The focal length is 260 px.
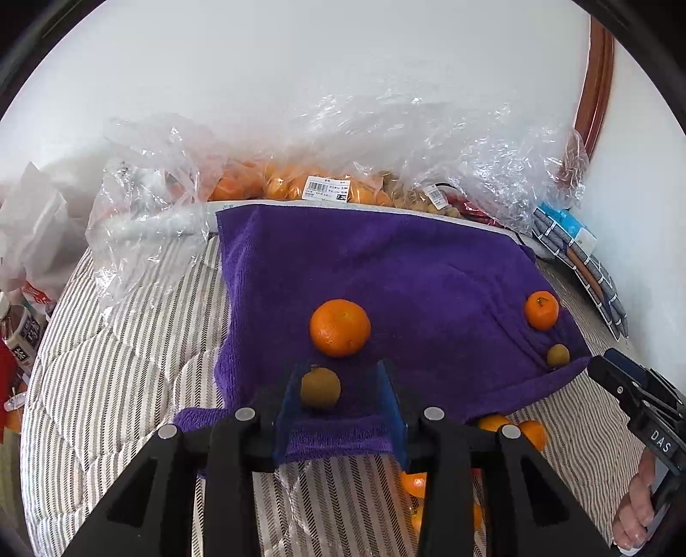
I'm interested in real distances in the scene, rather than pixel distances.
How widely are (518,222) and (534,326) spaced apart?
174mm

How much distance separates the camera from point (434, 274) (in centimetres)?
25.8

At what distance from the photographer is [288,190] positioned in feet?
1.03

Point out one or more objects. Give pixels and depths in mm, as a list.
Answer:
- small brown longan (320,388): 145 mm
- tangerine (340,328): 165 mm
- purple towel (386,274): 247 mm

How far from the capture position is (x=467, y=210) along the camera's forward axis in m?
0.39

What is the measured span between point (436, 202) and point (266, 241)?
242mm

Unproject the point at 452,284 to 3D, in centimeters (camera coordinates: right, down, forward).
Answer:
(11.6, -1.3, 25.3)

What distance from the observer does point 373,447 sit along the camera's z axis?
0.12 meters

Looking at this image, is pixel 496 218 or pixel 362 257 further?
pixel 496 218

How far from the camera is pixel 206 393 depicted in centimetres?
15.0

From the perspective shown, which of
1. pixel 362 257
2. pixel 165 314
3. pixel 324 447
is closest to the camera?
pixel 324 447

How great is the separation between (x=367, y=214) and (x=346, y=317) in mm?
139

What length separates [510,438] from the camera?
61 mm

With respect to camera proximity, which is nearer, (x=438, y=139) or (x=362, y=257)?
(x=362, y=257)

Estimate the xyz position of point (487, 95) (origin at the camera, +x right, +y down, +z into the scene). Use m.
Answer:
(0.226, -0.305, 0.262)

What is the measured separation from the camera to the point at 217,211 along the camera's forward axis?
22.0 centimetres

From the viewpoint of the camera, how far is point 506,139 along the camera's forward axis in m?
0.28

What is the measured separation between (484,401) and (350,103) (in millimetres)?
379
